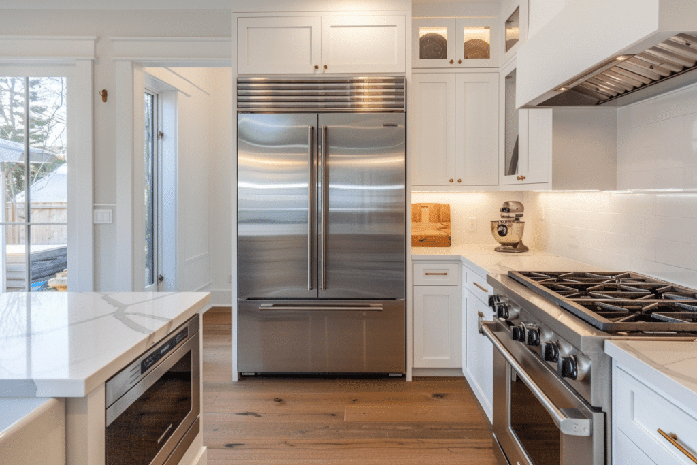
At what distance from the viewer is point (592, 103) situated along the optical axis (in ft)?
7.43

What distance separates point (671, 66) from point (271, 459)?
2281 mm

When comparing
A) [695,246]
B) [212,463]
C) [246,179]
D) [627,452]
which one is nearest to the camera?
[627,452]

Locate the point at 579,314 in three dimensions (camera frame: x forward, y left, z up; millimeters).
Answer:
(1423, -685, -244)

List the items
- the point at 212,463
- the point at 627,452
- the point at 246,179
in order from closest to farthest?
the point at 627,452 → the point at 212,463 → the point at 246,179

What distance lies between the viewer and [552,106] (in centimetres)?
223

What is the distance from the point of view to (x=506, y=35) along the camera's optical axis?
321 centimetres

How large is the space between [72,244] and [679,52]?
3682mm

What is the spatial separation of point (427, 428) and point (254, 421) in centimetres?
94

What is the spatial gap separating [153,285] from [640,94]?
4175 mm

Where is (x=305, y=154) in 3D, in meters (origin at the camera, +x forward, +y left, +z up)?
(3.11, 0.28, 0.51)

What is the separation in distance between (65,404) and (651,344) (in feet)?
4.41

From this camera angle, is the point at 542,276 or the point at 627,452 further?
the point at 542,276

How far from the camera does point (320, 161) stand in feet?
10.2

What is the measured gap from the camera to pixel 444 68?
334cm

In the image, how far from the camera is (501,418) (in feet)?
6.68

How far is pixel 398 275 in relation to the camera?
3160 mm

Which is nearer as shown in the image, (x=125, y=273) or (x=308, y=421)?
(x=308, y=421)

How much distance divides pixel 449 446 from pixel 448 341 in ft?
3.04

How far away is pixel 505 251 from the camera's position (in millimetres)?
3166

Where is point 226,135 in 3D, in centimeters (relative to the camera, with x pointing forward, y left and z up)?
(541, 138, 109)

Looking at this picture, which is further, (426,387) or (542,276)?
(426,387)

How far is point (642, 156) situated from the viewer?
7.04ft
